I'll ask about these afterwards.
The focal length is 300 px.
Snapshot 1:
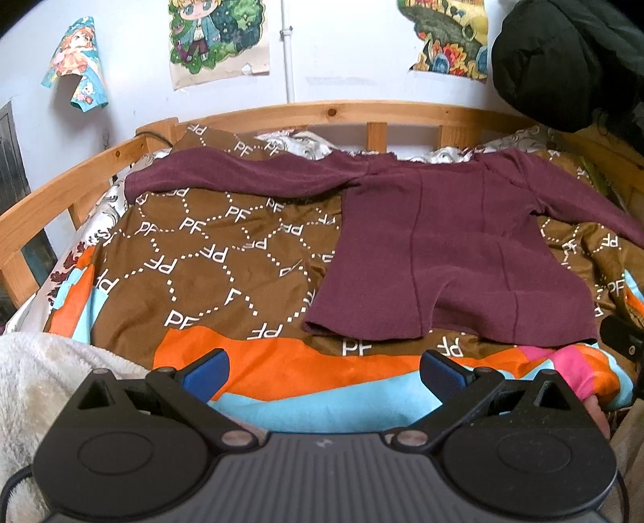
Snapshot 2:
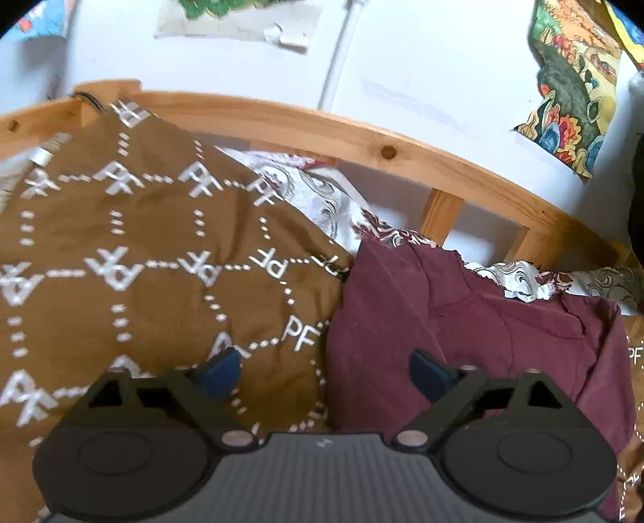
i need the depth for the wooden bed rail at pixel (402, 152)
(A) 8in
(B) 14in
B
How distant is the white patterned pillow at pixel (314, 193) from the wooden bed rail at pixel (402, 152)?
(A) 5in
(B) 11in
A
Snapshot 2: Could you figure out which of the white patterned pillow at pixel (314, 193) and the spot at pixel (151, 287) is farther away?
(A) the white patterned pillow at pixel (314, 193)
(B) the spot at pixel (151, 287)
A
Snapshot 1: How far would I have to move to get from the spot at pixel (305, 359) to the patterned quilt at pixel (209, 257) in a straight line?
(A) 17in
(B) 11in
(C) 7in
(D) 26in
C
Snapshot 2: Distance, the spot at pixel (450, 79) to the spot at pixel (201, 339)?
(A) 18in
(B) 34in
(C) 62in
A
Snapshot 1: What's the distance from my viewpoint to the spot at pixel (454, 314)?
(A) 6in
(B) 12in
B
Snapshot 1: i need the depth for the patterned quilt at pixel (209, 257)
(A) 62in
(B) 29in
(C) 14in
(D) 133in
C
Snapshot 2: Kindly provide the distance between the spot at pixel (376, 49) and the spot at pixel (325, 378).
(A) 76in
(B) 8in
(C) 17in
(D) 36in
C
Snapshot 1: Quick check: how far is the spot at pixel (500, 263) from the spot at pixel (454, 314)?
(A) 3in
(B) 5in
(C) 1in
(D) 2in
B
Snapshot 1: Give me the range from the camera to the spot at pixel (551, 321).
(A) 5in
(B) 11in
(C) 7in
B
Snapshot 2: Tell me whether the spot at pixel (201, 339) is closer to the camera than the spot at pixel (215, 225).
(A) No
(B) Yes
B
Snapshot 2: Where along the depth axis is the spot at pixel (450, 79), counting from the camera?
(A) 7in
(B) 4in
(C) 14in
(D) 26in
C
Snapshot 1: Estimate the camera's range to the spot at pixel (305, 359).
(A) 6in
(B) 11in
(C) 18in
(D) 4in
B
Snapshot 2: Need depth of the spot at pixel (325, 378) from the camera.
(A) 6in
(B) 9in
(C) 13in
B
